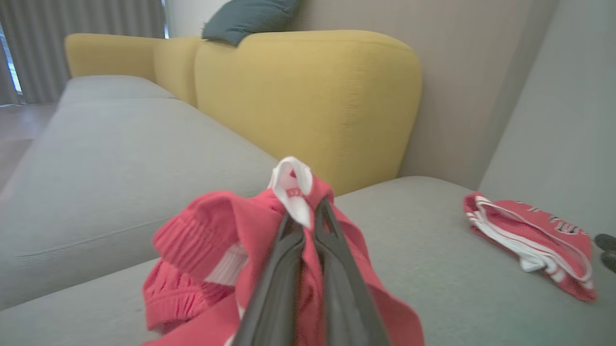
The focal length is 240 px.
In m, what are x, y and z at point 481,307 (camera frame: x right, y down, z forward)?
(0.184, 0.132, 0.243)

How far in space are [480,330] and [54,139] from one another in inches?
38.37

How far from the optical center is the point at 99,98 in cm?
104.5

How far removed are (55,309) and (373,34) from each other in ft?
2.217

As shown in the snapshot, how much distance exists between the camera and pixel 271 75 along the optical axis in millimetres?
688

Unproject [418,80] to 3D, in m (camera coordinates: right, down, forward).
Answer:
(0.287, -0.268, 0.606)

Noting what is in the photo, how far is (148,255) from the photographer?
1.242 feet

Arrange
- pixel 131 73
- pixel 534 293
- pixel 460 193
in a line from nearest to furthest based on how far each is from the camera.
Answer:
pixel 534 293 → pixel 460 193 → pixel 131 73

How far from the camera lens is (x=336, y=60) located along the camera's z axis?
0.514 metres

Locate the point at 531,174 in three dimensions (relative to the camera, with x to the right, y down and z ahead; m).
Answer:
(0.651, -0.026, 0.663)

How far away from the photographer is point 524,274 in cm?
30.1

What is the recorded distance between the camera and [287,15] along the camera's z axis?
0.930 metres

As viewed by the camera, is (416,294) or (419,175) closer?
(416,294)

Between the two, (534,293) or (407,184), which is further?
(407,184)

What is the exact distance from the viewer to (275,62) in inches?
26.51

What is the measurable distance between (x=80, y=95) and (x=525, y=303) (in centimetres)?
170.3

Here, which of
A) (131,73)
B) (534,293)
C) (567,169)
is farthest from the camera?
(131,73)

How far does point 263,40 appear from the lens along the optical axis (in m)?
0.770

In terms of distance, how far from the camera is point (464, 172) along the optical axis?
2.027 feet

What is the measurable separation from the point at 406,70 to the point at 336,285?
2.035 ft

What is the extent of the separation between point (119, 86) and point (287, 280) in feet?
6.181

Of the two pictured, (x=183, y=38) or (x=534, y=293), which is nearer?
(x=534, y=293)

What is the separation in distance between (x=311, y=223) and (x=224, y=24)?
108.3 cm
